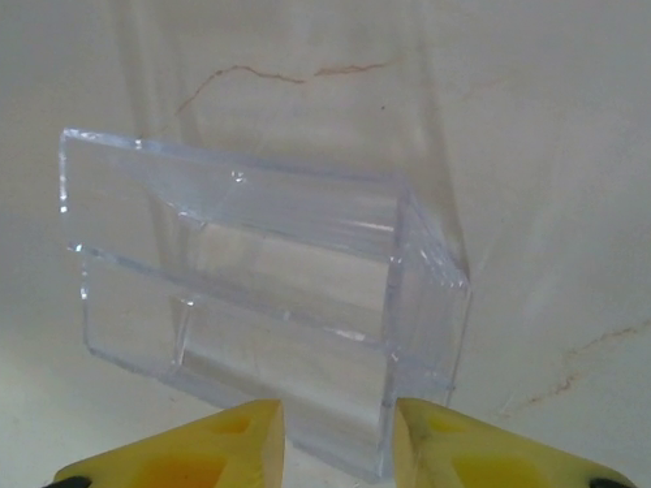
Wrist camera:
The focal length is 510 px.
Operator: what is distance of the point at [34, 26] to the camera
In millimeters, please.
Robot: Around 251 mm.
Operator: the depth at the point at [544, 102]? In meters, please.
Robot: Around 0.137 m.
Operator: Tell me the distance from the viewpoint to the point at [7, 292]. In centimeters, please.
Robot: Around 25.9 cm.
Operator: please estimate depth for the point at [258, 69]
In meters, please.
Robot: Around 0.184 m.
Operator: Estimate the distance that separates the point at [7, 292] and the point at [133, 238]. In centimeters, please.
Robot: Around 9.7 cm.
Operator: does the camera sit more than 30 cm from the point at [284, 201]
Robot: No.
